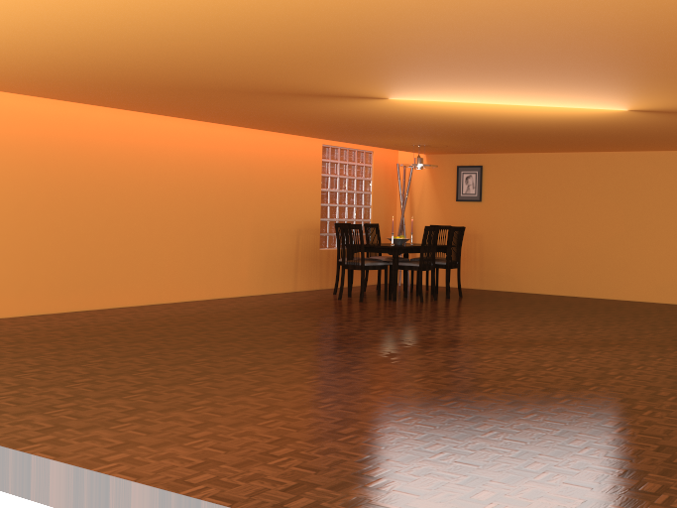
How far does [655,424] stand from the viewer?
12.6 feet

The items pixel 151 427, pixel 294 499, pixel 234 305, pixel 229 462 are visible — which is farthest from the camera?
pixel 234 305

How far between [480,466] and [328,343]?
3011 millimetres

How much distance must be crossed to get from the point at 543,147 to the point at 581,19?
635cm

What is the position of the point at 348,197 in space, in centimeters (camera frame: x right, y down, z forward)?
(13, -69, 1088)

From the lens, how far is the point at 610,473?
3.08 m

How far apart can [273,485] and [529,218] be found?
8204 mm

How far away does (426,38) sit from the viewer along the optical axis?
4.01 meters

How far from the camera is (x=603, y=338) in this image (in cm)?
662

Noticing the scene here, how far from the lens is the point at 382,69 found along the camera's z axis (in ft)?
16.2

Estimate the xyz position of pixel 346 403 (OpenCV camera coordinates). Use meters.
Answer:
(0.04, 0.71, 4.19)

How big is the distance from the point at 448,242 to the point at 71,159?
408 centimetres

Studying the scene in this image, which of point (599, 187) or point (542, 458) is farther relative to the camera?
point (599, 187)

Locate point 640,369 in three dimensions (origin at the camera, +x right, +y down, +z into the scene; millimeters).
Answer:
(1845, 706, 5262)

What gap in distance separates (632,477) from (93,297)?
5.78m

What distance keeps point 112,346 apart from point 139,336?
1.56 feet

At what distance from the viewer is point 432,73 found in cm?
500

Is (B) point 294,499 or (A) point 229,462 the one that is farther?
(A) point 229,462

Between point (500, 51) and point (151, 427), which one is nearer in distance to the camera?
point (151, 427)

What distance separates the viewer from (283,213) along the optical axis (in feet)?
32.4

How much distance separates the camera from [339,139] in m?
9.61

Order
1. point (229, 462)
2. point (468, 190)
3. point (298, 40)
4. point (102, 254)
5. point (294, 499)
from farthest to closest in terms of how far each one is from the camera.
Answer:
point (468, 190) → point (102, 254) → point (298, 40) → point (229, 462) → point (294, 499)

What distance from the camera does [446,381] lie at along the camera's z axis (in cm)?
478
